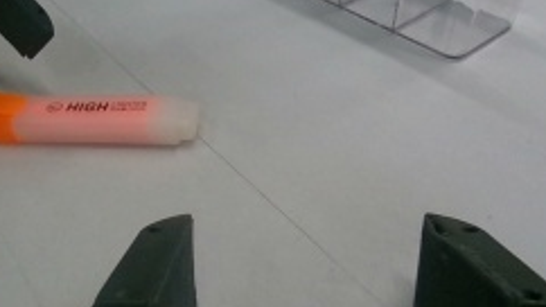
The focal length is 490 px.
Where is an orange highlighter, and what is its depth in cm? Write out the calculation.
Location: (10, 118)
Opposite edges: (65, 98), (65, 143)
Apparent size = 143 - 98 = 45 px
Actual size ~ 2.1 cm
Depth = focal length * actual size / apparent size = 490 * 2.1 / 45 = 22.9 cm
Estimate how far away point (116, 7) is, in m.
0.310
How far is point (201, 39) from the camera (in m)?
0.279
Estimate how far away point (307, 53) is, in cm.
26.7
